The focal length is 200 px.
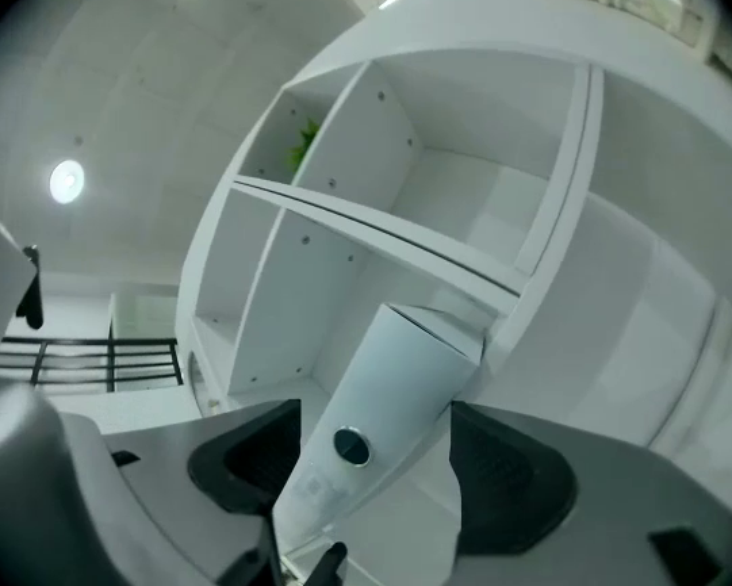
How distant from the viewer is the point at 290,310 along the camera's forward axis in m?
0.383

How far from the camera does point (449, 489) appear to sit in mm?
305

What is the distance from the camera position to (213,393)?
1.189ft

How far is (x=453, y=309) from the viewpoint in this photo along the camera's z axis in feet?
1.173

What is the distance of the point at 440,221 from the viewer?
15.40 inches

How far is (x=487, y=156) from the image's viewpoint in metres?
0.332

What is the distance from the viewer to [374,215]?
197mm

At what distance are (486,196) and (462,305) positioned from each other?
0.217 metres

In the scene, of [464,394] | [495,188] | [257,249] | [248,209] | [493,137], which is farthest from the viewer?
[257,249]

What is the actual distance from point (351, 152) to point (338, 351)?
42.7cm

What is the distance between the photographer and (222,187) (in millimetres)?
1247

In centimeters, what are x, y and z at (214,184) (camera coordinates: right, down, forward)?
(-216.3, -157.3, 237.7)

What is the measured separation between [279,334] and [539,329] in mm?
481

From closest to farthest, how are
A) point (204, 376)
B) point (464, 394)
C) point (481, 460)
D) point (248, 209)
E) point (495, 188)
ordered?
point (481, 460)
point (464, 394)
point (495, 188)
point (204, 376)
point (248, 209)

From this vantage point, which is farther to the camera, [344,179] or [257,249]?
[257,249]

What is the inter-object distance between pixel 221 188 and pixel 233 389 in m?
1.559

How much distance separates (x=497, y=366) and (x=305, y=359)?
0.454 m

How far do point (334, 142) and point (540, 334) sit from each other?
0.457 m

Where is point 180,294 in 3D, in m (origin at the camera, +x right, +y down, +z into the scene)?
(-1.866, -0.010, 1.656)

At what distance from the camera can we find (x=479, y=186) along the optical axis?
351 millimetres

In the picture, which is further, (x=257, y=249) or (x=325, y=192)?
(x=257, y=249)

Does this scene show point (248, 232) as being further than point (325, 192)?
Yes

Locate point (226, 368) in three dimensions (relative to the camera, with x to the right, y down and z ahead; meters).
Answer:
(-0.329, 0.175, 0.410)
